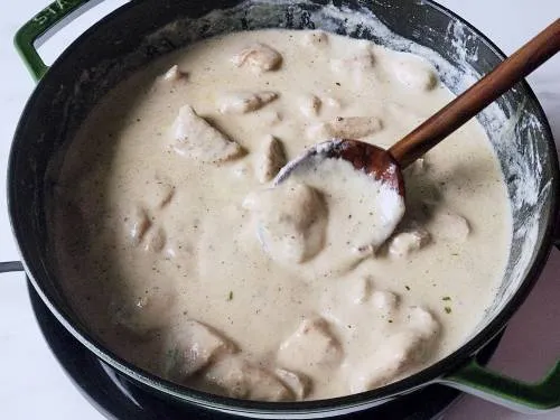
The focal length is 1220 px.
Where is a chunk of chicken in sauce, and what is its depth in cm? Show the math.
Location: (246, 381)
Endpoints: (206, 370), (292, 395)
Span in pixels = √((292 − 206)² + (395 − 370)²) = 90 px
Actual span ≈ 4.5 cm
Distance = focal length × actual span / span in pixels = 1220 × 4.5 / 90 = 61.0 cm
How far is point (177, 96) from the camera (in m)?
0.76
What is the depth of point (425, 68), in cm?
76.4
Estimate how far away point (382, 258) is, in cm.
66.5
